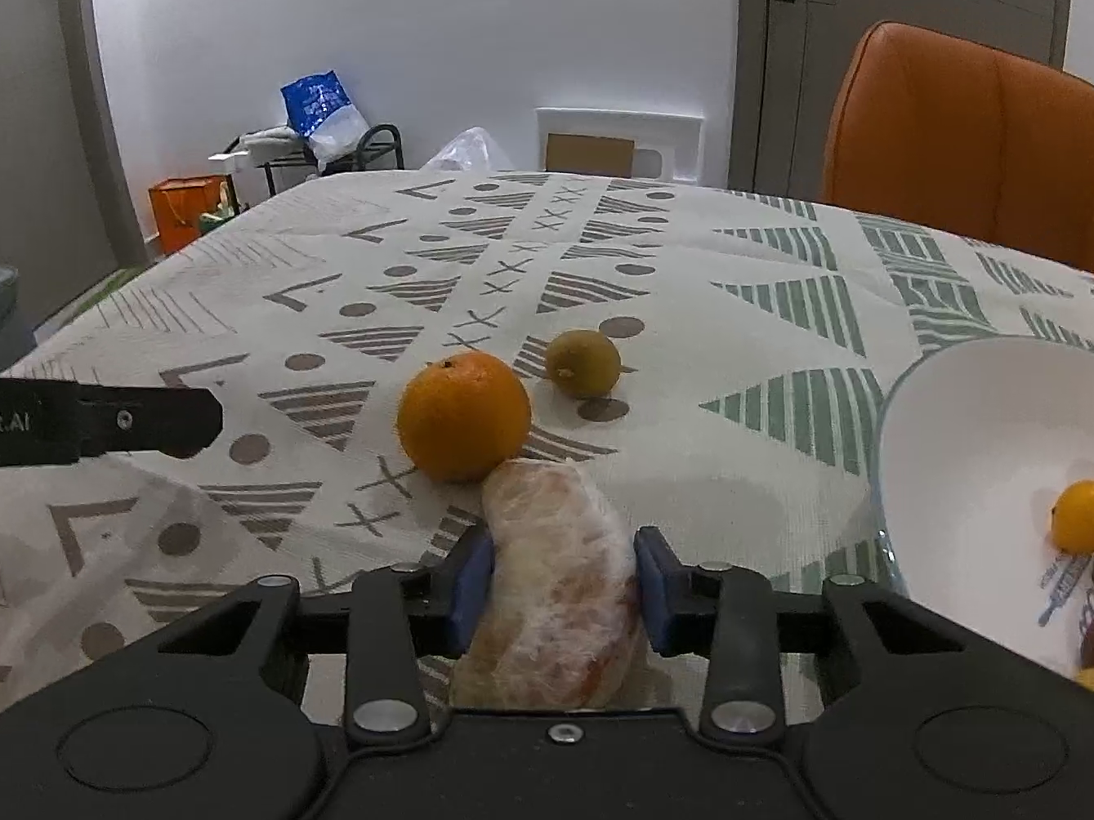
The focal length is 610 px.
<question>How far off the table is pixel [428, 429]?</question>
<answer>0.022 meters</answer>
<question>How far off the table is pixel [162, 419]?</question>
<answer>0.056 meters</answer>
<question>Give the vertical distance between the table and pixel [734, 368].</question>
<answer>0.000 meters</answer>
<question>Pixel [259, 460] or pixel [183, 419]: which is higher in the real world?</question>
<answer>pixel [183, 419]</answer>
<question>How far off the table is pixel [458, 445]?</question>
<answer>0.018 meters</answer>
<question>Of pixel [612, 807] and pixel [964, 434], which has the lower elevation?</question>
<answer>pixel [964, 434]</answer>
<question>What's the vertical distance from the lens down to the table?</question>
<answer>0.142 meters</answer>
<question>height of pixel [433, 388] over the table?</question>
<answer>0.030 meters</answer>
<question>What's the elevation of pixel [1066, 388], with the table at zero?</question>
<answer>0.026 meters</answer>
